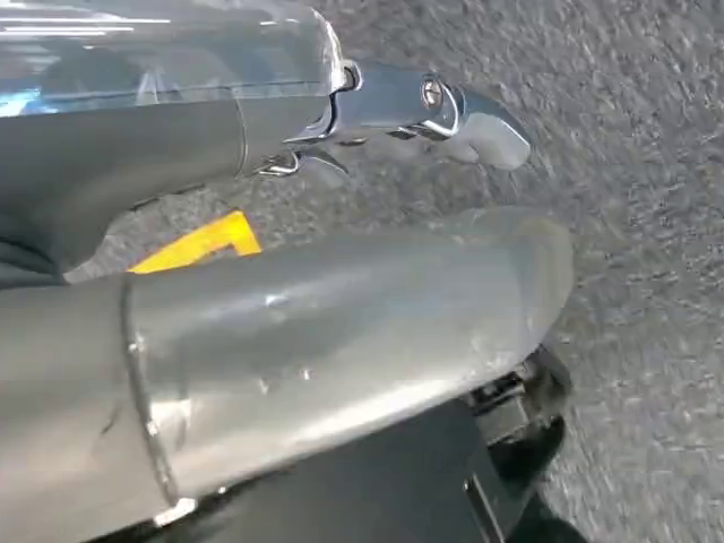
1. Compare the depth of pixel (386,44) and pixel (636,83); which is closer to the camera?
Pixel (636,83)
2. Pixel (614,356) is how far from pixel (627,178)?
~9.8 inches
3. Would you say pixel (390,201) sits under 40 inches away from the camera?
Yes
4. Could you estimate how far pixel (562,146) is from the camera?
~24.9 inches
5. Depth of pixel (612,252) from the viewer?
~24.9 inches
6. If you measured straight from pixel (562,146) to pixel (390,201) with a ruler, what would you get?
~10.0 inches
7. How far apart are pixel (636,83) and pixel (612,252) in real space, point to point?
~8.7 inches
